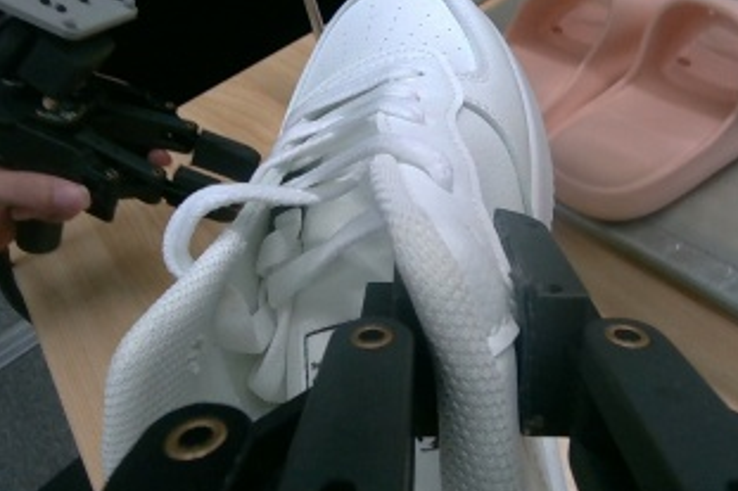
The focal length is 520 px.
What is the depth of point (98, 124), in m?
0.29
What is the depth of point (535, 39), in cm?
42.4
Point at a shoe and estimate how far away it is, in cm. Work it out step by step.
Pixel: (727, 74)
Edge pixels: (637, 59), (736, 158)
Apparent span = √((736 - 637)² + (158 - 59)²) = 140 px
Actual span ≈ 9.6 cm
Depth = focal length × actual span / apparent span = 520 × 9.6 / 140 = 35.7 cm
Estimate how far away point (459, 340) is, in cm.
7.5
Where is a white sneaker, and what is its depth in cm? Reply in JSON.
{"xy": [409, 150], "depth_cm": 9.8}
